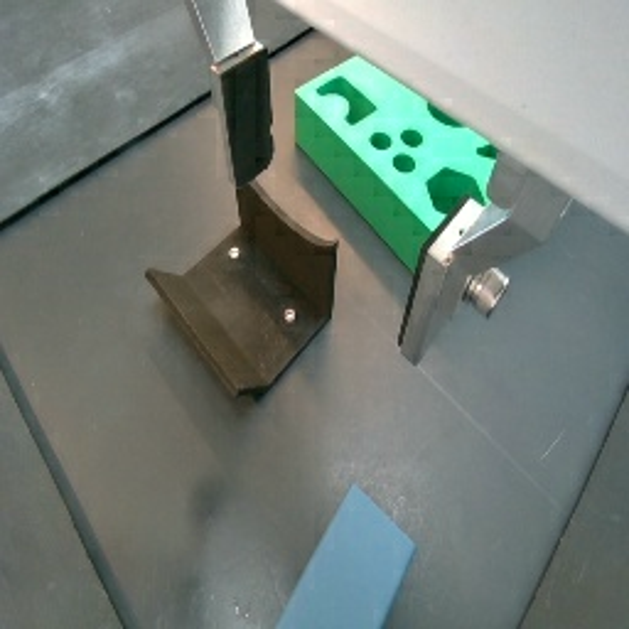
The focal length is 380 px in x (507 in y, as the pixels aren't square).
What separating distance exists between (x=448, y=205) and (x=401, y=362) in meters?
0.140

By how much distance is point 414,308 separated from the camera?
12.4 cm

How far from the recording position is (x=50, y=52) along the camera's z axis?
0.401 m

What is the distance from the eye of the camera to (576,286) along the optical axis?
363mm

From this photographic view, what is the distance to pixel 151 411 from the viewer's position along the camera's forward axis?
0.998 ft

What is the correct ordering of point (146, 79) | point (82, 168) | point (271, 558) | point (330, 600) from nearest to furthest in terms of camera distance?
point (330, 600) → point (271, 558) → point (82, 168) → point (146, 79)

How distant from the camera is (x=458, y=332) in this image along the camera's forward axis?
339mm

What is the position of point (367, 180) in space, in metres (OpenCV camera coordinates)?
(0.058, -0.097, 0.370)

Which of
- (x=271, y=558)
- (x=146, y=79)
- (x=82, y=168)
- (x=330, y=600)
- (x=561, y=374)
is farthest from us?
(x=146, y=79)

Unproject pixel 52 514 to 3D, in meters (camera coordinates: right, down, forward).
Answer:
(-0.170, 0.100, 0.253)

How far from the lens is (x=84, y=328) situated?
0.338 m

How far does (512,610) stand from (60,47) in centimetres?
55.7

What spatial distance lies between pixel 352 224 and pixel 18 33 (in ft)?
1.219

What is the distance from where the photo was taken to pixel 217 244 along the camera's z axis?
15.02 inches

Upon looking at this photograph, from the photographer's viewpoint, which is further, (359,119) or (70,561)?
(359,119)

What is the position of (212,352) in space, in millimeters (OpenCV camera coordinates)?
(-71, 21, 286)

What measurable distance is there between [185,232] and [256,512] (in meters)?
0.222

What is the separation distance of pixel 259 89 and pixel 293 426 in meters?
0.201

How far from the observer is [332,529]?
23.8 centimetres

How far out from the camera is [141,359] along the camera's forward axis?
32.4 cm

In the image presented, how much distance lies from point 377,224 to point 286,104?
193 millimetres

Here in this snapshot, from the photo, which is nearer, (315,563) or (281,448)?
(315,563)
